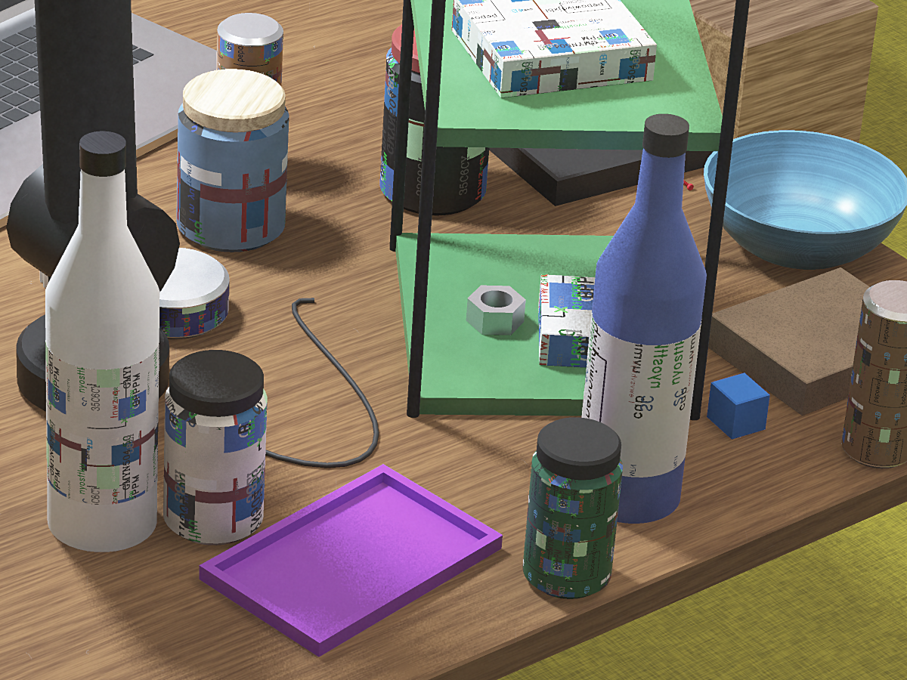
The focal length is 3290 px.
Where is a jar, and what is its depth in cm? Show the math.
Pixel: (573, 508)
Edges: (563, 597), (582, 418)
Size in the image = sqrt((582 - 563)^2 + (597 - 418)^2) = 180 px
Actual size ≈ 12.4 cm
Depth = focal length * actual size / size in the image = 3290 * 12.4 / 180 = 226.6 cm
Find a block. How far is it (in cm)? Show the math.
Pixel: (738, 406)
Edges: (707, 415), (769, 397)
Size in the image = sqrt((769 - 707)^2 + (415 - 397)^2) = 65 px
Actual size ≈ 5.0 cm
Depth = focal length * actual size / size in the image = 3290 * 5.0 / 65 = 253.1 cm
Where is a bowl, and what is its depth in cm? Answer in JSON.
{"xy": [809, 197], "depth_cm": 269.8}
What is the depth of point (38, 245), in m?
2.343
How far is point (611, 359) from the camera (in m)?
2.257
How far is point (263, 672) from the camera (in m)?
2.156
